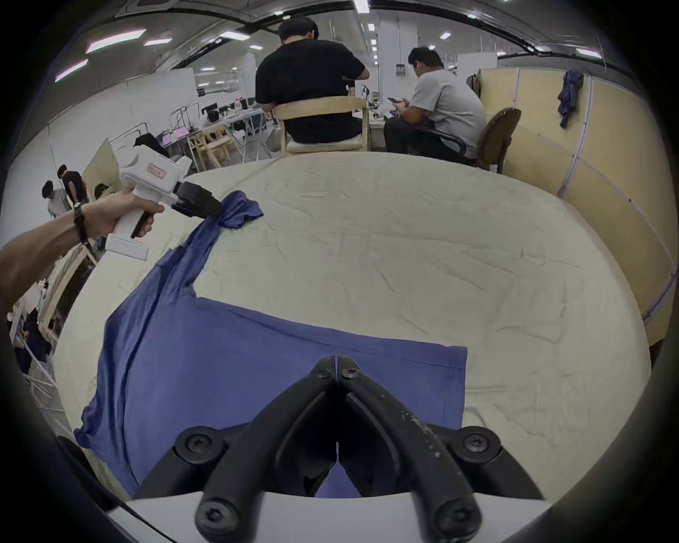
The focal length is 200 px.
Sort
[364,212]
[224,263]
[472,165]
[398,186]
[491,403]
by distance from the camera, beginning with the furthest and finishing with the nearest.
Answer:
1. [472,165]
2. [398,186]
3. [364,212]
4. [224,263]
5. [491,403]

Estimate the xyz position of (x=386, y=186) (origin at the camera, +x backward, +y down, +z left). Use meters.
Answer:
(-0.443, -0.204, -0.112)

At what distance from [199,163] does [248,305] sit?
3.67 metres

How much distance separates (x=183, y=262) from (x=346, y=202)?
354 mm

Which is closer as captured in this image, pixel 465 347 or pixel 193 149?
pixel 465 347

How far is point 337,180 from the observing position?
18.98 inches

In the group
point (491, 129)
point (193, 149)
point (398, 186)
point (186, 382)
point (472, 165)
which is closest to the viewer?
point (186, 382)

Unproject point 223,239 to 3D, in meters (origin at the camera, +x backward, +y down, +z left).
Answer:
(-0.356, -0.065, 0.234)

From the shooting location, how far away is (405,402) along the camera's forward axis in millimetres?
161

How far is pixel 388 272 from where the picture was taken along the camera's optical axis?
270 mm

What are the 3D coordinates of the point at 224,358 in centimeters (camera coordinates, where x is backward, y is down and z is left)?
(-19.9, 10.3, 13.8)

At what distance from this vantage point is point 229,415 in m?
0.16

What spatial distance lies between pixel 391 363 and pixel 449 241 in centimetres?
23.0

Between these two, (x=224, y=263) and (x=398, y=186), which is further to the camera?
(x=398, y=186)

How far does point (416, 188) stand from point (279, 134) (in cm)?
155.6

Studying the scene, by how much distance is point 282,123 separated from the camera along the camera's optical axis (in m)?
0.97

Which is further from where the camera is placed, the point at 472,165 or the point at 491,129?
the point at 472,165

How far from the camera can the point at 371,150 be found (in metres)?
1.42

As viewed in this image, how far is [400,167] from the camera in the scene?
0.54 metres

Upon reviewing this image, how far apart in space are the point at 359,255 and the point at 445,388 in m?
0.21

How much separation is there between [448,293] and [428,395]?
13.4cm

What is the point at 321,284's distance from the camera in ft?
0.87

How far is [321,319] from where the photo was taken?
231 millimetres
